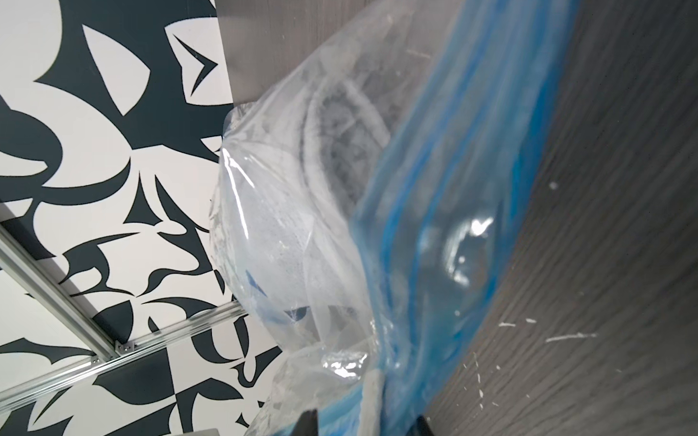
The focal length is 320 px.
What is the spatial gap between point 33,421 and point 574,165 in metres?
1.079

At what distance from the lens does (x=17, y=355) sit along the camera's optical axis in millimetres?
692

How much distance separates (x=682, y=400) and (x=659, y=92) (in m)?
0.076

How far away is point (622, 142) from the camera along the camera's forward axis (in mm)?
80

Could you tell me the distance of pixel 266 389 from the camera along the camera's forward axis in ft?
2.602

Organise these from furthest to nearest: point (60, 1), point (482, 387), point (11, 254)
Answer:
point (11, 254) → point (60, 1) → point (482, 387)

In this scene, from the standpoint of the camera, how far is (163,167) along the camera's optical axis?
24.30 inches

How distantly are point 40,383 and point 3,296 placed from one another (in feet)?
0.902

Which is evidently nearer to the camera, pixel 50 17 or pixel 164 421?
pixel 50 17

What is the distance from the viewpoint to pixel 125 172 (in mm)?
592

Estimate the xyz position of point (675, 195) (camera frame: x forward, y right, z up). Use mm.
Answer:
(72, 77, 5)

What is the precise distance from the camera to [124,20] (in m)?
0.474

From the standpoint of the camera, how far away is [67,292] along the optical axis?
0.671 m

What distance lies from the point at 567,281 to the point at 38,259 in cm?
81.1

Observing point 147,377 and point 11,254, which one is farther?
point 147,377

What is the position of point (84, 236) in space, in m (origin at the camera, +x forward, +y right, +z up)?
(0.623, -0.488, -0.034)

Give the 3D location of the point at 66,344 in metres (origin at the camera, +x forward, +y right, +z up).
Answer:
(0.737, -0.629, -0.267)

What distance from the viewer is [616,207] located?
0.084 m

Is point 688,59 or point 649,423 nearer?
point 688,59

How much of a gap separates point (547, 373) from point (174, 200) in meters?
0.696

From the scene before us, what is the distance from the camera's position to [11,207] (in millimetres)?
543

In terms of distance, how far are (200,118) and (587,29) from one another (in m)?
0.619

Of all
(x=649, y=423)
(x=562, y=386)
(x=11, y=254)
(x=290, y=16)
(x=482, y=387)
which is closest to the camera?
(x=649, y=423)
